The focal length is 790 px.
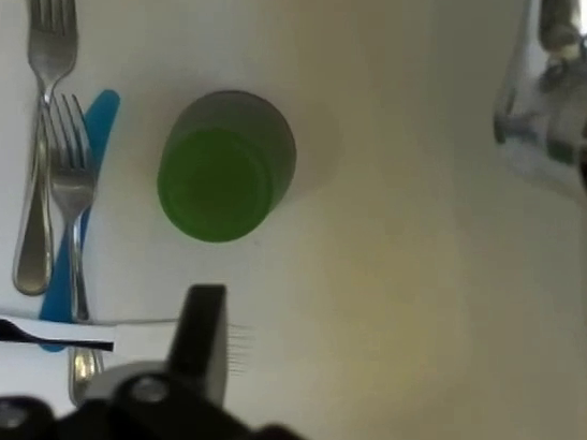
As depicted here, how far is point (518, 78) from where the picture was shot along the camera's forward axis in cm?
17.3

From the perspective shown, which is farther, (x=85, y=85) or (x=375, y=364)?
(x=375, y=364)

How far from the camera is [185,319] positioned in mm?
137

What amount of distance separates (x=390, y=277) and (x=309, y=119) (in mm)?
113

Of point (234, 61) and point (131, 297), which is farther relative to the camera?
point (131, 297)

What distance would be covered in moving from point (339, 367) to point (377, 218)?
10.4 cm

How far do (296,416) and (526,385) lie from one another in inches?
5.91

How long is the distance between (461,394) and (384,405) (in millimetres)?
51

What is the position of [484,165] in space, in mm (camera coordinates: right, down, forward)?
(116, -33, 481)

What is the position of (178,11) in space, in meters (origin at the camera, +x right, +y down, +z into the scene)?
(-0.067, -0.122, 0.463)

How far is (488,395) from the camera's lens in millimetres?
504

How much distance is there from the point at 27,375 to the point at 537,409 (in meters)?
0.322

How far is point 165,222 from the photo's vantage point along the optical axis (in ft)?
1.626

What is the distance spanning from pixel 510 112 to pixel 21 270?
39.4 centimetres

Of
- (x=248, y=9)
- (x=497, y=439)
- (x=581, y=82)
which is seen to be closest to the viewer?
(x=581, y=82)

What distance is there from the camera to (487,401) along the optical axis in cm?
50.5

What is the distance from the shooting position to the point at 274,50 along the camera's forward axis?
470mm

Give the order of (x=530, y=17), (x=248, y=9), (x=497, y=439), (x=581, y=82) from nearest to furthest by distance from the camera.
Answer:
(x=581, y=82), (x=530, y=17), (x=248, y=9), (x=497, y=439)

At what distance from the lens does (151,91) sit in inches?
18.71

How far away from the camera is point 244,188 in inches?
15.23

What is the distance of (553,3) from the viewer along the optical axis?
167 mm

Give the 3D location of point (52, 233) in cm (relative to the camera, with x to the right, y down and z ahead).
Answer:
(-15.2, 0.9, 49.4)
